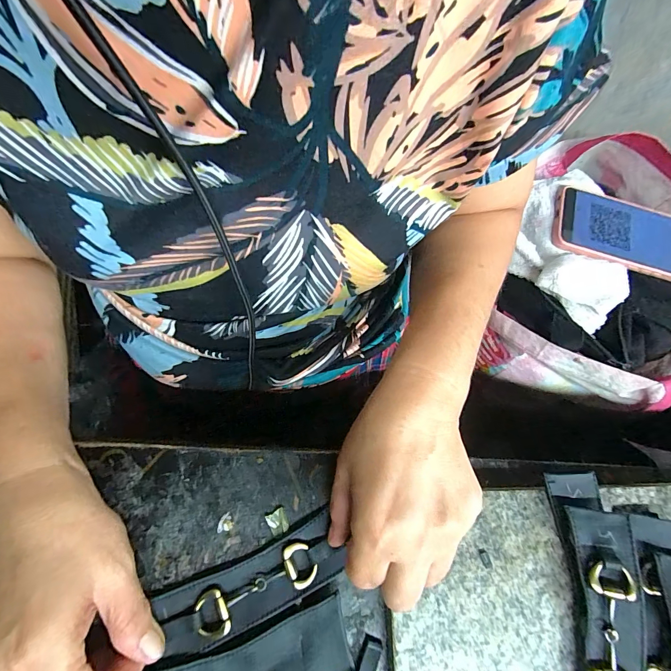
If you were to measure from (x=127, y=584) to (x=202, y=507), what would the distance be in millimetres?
53

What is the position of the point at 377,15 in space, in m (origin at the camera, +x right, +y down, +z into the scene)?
(0.018, -0.132, 0.143)

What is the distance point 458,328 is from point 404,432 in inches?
3.09

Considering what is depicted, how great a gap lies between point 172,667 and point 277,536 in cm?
8.5

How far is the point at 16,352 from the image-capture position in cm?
23.6

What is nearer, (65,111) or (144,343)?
(65,111)

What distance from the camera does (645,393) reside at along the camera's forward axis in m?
0.361

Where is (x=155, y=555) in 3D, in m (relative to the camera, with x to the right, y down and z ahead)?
(-0.114, 0.141, 0.225)

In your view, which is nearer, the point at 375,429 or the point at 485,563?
the point at 375,429

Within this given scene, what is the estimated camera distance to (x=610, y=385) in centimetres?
35.3

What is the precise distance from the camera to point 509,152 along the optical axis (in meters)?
0.205

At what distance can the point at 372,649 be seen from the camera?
21.5 centimetres

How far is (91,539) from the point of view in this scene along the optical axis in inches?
7.49

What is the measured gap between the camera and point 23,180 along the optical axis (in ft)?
0.562

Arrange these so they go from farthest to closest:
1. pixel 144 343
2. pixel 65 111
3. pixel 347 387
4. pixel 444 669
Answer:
pixel 347 387 → pixel 144 343 → pixel 444 669 → pixel 65 111

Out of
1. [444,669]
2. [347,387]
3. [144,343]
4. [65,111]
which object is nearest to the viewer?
[65,111]

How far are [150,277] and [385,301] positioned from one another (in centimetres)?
22.1

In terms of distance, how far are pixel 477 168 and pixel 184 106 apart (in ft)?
0.510

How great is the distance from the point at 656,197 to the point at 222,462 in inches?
24.00

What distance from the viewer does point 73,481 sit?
20.2 centimetres

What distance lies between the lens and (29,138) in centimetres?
16.3

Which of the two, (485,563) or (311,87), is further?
(485,563)

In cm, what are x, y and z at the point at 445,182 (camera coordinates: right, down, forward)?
(6.9, -9.5, 21.3)
